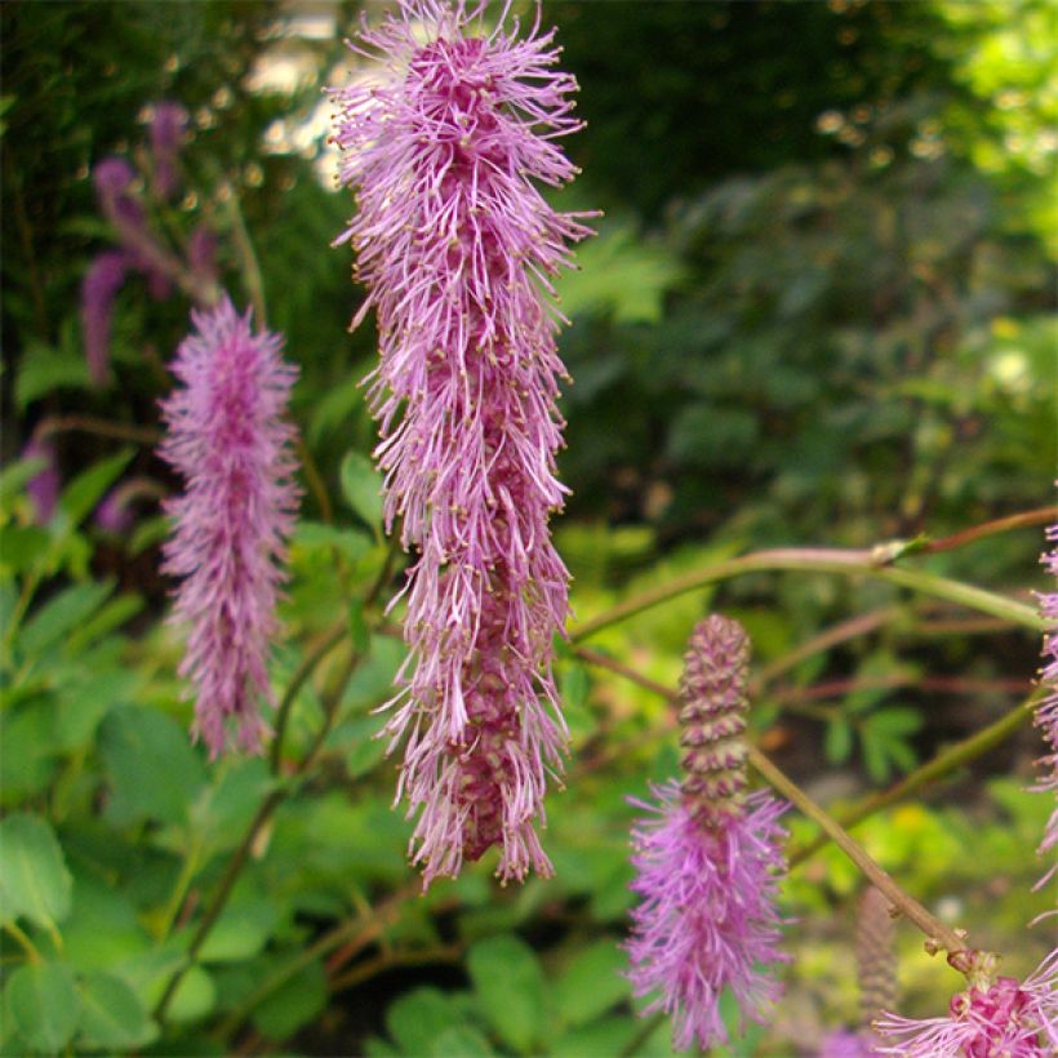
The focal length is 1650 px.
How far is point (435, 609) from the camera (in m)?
0.232
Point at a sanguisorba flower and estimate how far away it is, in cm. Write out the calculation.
Position in the image: (230, 515)
Endpoints: (214, 755), (230, 302)
Span in the image = sqrt((230 - 214)^2 + (755 - 302)^2) = 453 px
True span: about 8.2 cm
Distance = focal length * true span / span in the image = 1650 * 8.2 / 453 = 29.9 cm
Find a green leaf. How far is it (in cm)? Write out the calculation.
Position in the image: (149, 767)
Endpoints: (127, 706), (168, 822)
Span in the image = sqrt((168 - 127)^2 + (822 - 706)^2) = 123 px
True span: about 2.7 cm
Distance = focal length * true span / span in the image = 1650 * 2.7 / 123 = 36.2 cm
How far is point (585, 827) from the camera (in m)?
0.469
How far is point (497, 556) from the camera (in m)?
0.236
